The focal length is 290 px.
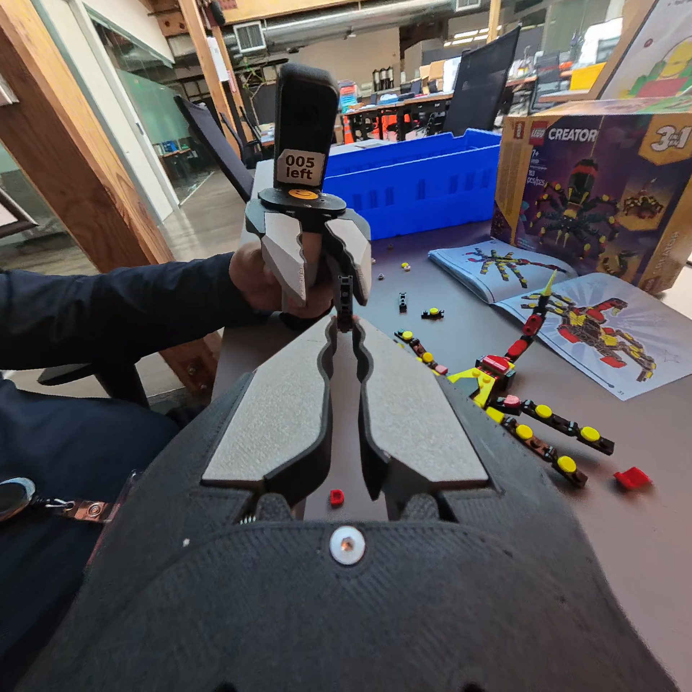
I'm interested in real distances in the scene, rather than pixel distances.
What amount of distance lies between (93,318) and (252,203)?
26.3 centimetres

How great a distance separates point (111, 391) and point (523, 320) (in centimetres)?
60.1

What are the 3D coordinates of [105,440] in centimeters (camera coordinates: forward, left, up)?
(27.1, 22.4, -8.8)

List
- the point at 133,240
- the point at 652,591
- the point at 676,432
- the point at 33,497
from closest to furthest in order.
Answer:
1. the point at 652,591
2. the point at 676,432
3. the point at 33,497
4. the point at 133,240

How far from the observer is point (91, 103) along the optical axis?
3409 millimetres

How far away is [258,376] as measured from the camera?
0.311ft

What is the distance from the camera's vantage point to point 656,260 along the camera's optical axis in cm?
23.9

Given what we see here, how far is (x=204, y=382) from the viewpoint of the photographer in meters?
1.275

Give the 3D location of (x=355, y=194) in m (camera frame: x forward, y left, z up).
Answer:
(0.418, -0.013, 0.219)

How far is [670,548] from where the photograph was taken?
13.4 centimetres

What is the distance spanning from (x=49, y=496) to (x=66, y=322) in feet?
0.705

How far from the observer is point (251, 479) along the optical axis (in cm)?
6.4

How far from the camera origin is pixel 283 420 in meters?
0.079

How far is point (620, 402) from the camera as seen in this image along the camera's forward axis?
0.193m

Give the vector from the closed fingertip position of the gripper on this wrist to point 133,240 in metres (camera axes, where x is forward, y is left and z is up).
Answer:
(0.756, 0.665, 0.315)

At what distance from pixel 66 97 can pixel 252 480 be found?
118.2 centimetres

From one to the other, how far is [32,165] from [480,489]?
1207 mm

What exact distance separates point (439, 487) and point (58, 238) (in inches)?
229.72

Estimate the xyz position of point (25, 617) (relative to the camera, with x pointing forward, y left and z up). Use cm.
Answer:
(18.2, 20.1, -17.0)

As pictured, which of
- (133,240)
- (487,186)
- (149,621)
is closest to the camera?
(149,621)

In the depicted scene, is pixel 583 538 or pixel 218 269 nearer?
pixel 583 538

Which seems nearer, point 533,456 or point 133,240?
point 533,456

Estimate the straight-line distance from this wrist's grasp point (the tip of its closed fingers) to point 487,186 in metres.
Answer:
0.407

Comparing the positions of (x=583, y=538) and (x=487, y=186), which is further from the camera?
(x=487, y=186)

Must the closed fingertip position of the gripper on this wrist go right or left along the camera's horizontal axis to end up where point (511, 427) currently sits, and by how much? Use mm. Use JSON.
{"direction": "right", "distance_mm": 99}

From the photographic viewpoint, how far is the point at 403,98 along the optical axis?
394.5 centimetres

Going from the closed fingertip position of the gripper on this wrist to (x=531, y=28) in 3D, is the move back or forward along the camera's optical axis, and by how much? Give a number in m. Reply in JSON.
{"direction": "forward", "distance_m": 4.589}
